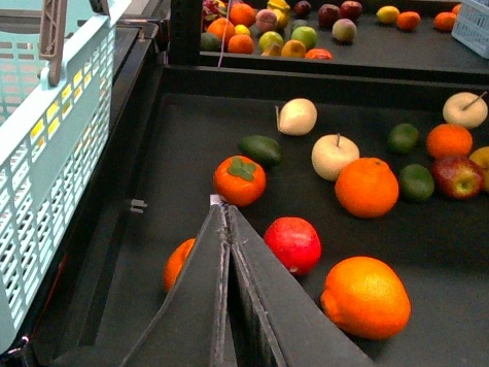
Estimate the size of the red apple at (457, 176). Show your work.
True size ≈ 7.5 cm
Endpoints: (457, 156), (457, 199)
Size in pixels = 199 − 156 = 43 px
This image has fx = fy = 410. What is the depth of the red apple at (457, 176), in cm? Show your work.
Distance = focal length × true size ÷ size in pixels = 410 × 7.5 ÷ 43 = 71.5 cm
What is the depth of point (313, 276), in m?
0.561
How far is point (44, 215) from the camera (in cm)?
32.6
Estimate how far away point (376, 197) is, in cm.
64.0
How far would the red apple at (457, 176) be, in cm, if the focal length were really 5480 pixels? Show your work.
Distance = focal length × true size ÷ size in pixels = 5480 × 7.5 ÷ 43 = 955.8 cm
